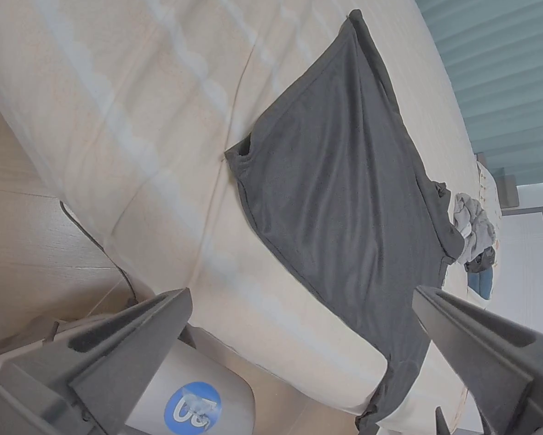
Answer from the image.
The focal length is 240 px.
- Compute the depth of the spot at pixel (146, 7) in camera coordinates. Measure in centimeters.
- 12.8 centimeters.
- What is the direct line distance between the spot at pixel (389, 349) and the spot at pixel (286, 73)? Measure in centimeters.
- 41.0 centimeters.
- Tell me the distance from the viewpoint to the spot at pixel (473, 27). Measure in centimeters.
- 80.6 centimeters.
